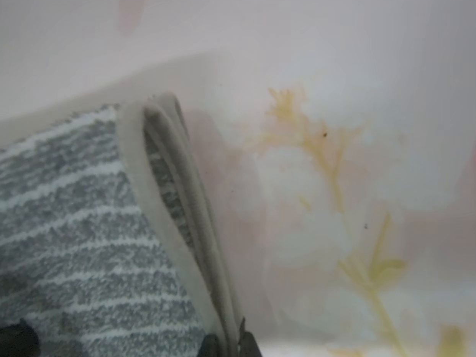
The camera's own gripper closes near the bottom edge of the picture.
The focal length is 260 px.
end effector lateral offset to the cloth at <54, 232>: Left by 6.6 centimeters.
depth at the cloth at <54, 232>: 9.8 centimeters.
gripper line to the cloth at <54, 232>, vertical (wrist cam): Up by 3.5 centimeters.
